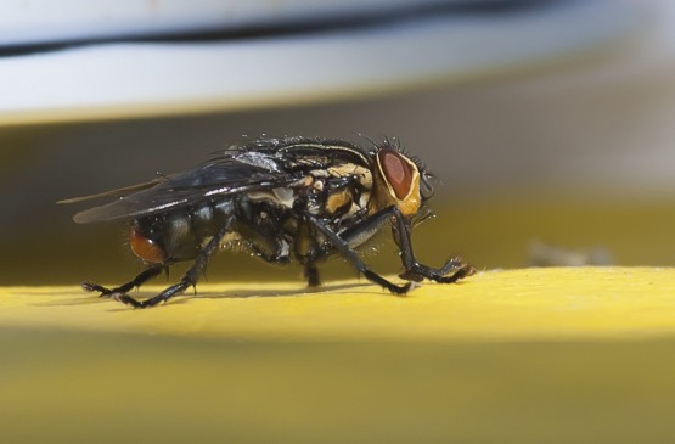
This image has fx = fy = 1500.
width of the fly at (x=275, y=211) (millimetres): 4
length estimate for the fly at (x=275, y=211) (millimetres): 12
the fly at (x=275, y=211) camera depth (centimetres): 5.3
